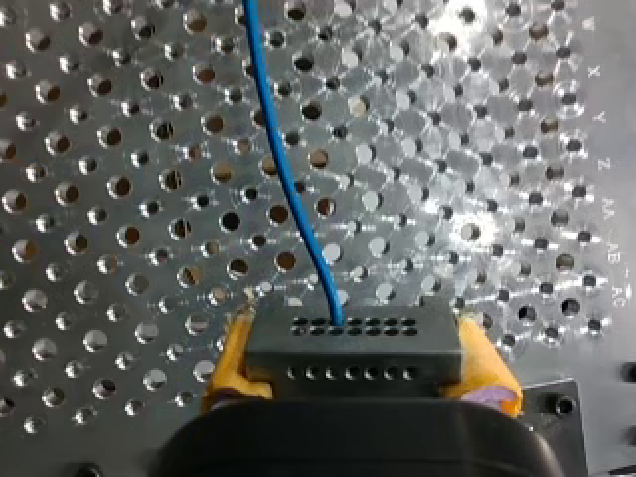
### how far away is the perforated table at (472,233) from the camera in this shot
[centimetres] Leave out the unit.
25.5

### What's the depth of pixel (481,394) in this frame (centimetres)? Leave out the unit.
11.4

### For this image, is pixel (493,273) less than 10 cm away from the camera? Write 1 for yes and 0 for no.
0

### I need the actual distance from pixel (201,263) to the perforated table at (472,233), not the on-screen one. [centimetres] Leave out the unit.
11.5

### i need the depth for pixel (80,108)
[centimetres] Leave out the unit.
24.1

### What is the Euclidean distance between pixel (80,108) and pixel (481,394) (centimetres)? Leave out the unit.
19.5

### Could you tell me how far apart pixel (493,273) and pixel (412,154) really are (centimetres)? Leave out the unit.
6.3

